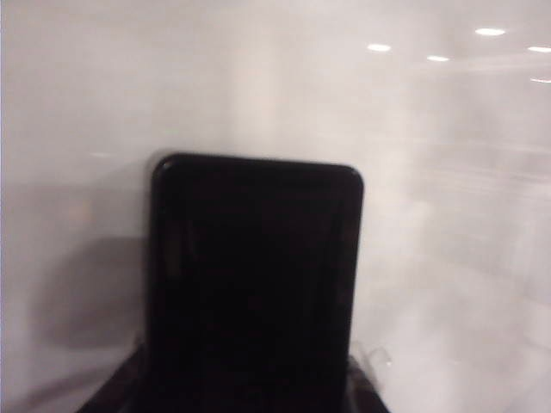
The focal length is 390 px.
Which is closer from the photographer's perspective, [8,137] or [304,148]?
[8,137]

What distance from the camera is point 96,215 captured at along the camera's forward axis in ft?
0.32

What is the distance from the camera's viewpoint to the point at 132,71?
98 millimetres

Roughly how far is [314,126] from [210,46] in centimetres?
4.5

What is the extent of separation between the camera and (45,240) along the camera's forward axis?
0.09m

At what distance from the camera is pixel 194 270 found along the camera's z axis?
0.09 meters

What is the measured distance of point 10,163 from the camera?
8.5 centimetres

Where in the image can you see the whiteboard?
[430,215]

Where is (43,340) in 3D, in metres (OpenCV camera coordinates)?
(-0.059, 0.033, 0.096)

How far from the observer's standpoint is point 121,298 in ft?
0.35

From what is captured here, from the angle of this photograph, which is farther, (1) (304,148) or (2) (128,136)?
(1) (304,148)

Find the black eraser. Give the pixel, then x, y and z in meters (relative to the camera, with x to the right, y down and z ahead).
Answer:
(254, 284), at (-0.007, 0.020, 0.099)

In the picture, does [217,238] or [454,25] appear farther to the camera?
[454,25]

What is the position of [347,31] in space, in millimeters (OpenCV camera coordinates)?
(23, -63, 140)

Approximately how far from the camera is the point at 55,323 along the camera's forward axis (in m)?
0.10

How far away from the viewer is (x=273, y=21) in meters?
0.12

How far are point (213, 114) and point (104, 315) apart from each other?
6.3cm

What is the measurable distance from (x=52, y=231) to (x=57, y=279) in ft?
0.04
